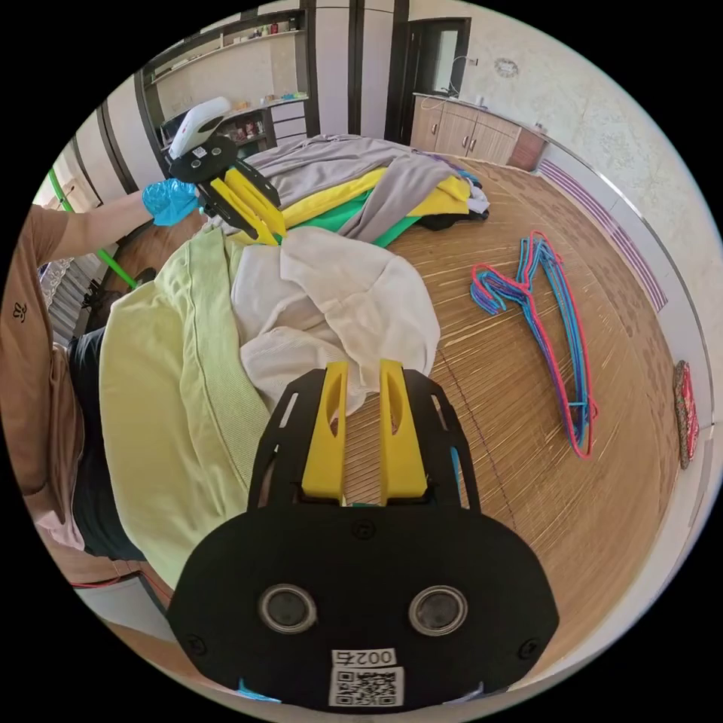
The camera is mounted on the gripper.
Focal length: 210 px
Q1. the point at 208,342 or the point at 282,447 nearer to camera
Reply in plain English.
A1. It's the point at 282,447.

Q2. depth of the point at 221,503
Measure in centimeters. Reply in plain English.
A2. Looks like 18.3 centimeters.

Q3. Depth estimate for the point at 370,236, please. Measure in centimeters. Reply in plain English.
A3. Estimated at 32.7 centimeters.

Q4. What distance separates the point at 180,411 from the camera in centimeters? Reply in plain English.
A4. Approximately 22.1 centimeters.

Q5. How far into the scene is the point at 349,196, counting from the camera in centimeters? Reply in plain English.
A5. Somewhere near 33.0 centimeters.

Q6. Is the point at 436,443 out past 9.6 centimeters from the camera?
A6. no

